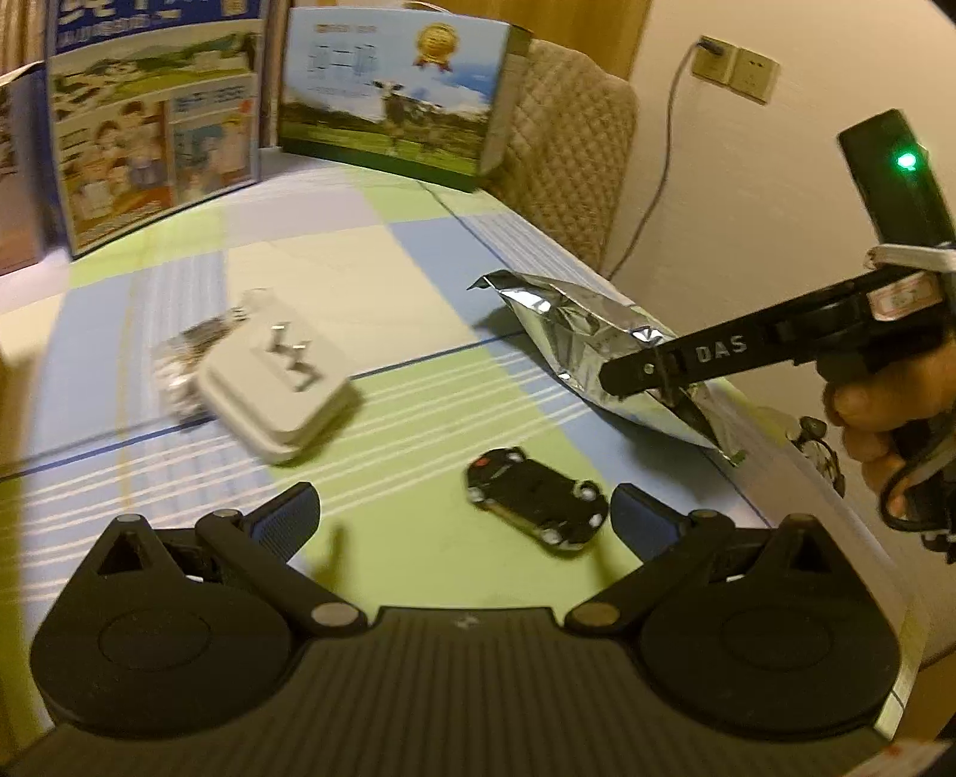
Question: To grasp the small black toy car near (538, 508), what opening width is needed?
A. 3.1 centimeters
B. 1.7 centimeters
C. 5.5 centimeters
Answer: A

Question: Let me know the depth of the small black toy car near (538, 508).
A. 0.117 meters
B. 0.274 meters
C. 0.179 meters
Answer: C

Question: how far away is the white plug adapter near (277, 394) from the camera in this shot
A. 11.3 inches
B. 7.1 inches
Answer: B

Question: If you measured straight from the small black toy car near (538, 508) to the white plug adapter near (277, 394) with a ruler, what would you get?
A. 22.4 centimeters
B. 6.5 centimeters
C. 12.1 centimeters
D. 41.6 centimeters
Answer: C

